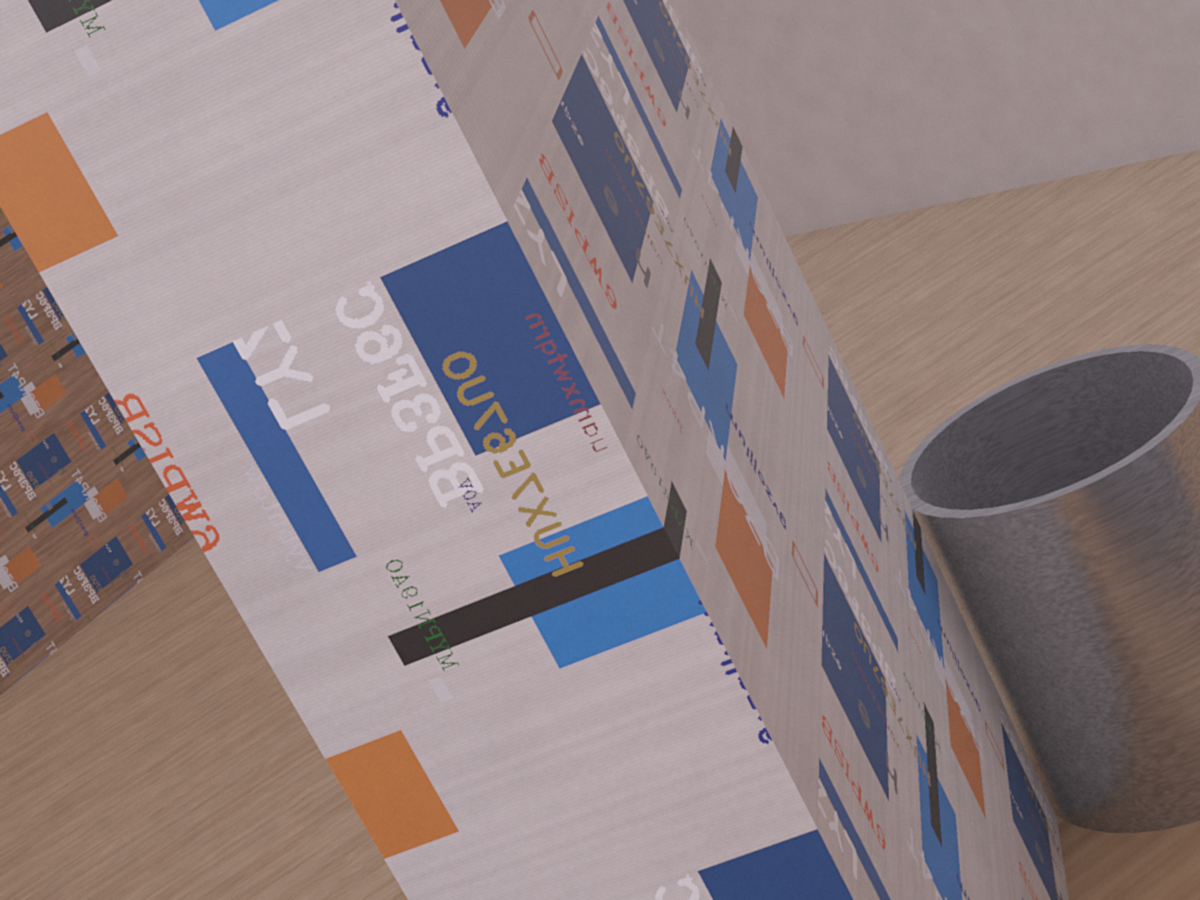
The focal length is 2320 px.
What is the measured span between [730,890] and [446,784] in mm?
41

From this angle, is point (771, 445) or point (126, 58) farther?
point (771, 445)

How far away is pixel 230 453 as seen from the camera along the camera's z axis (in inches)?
11.48

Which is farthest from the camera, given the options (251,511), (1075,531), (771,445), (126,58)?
(1075,531)

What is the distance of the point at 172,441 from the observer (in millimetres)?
292

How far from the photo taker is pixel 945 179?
3780 millimetres

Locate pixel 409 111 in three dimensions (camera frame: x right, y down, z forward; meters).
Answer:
(-0.022, -0.040, 0.272)

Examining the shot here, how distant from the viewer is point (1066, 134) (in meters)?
3.597

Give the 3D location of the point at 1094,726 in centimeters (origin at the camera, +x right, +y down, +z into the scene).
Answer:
(10.4, 5.8, 49.0)

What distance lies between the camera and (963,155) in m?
3.733

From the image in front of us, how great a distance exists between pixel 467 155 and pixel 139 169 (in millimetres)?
40

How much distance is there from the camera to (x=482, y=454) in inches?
11.35

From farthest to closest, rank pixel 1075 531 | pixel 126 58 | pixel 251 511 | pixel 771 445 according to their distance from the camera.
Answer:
pixel 1075 531, pixel 771 445, pixel 251 511, pixel 126 58

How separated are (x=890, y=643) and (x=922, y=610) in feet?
0.157

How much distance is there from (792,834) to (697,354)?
0.256 ft

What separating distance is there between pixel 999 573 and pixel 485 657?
206 millimetres

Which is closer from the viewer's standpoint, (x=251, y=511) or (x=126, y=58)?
(x=126, y=58)

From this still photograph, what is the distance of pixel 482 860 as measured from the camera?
31.2 centimetres

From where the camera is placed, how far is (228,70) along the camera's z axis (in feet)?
0.892

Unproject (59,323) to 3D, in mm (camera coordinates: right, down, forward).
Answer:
(-914, -214, 3920)

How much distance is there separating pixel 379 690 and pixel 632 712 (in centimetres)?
3.3

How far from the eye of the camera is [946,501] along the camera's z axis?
1.715ft

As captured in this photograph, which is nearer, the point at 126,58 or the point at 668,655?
the point at 126,58
